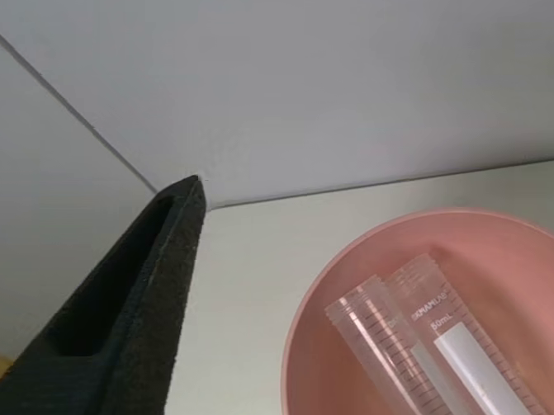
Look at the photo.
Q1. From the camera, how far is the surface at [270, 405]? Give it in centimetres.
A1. 30.4

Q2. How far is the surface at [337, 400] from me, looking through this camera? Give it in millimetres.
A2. 254

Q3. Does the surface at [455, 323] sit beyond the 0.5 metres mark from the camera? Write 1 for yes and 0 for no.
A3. 0

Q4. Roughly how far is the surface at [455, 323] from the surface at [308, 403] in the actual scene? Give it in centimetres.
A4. 8.2

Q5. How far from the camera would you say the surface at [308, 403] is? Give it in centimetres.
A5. 23.4

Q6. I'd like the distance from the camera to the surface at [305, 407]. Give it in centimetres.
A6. 23.1

